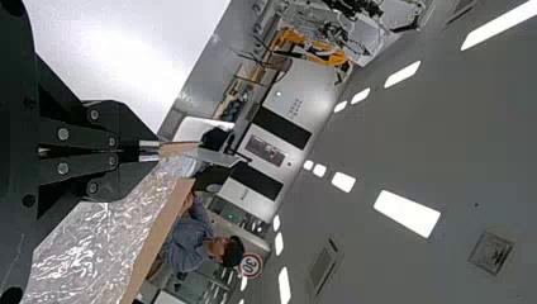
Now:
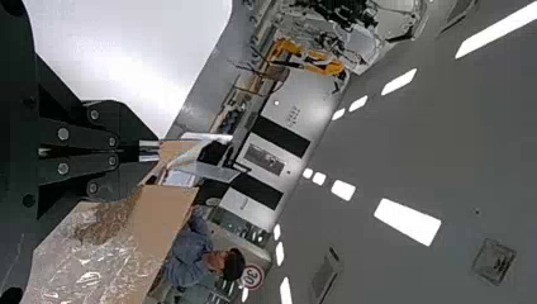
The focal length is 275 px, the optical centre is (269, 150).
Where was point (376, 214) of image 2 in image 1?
[376, 206]
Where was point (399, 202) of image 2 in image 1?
[399, 194]
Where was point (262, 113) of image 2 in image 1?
[264, 104]
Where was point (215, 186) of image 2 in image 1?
[217, 172]
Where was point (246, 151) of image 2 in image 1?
[247, 142]
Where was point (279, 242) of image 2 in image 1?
[278, 232]
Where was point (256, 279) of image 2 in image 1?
[255, 267]
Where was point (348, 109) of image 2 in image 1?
[351, 101]
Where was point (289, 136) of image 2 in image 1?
[290, 127]
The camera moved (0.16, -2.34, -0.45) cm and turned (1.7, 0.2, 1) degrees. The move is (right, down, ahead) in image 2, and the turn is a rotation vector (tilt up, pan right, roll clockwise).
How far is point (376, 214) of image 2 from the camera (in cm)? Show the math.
Match in image 1: (376, 206)
Lens distortion: small
With the camera's turn undone = (376, 206) rotated by (-1.7, -0.2, -1) degrees = (377, 213)
Parallax in x = 377 - 376 = 1 px, too small to triangulate
Depth ≈ 356.3 cm
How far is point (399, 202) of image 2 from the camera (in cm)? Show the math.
Match in image 1: (399, 194)
Lens distortion: small
With the camera's turn undone = (399, 194) rotated by (-1.7, -0.2, -1) degrees = (399, 200)
Parallax in y = 200 - 202 = -2 px, too small to triangulate
Depth ≈ 321.4 cm
